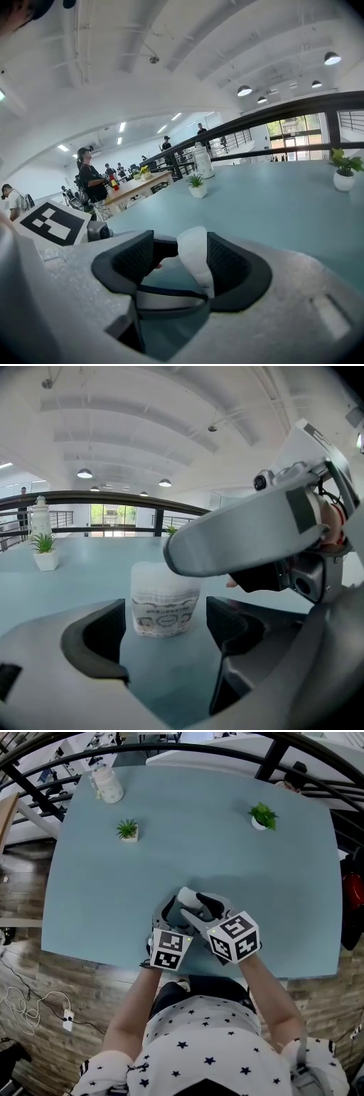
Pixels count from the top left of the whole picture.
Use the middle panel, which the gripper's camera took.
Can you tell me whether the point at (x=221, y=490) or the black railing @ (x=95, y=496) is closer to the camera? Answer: the black railing @ (x=95, y=496)
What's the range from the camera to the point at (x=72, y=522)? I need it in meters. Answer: approximately 4.122 m
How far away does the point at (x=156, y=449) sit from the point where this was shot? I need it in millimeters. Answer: approximately 3192 mm
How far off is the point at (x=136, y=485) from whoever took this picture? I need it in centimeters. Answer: approximately 534.8 cm
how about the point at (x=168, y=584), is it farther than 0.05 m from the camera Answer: yep
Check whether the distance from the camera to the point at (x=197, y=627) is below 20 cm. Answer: yep
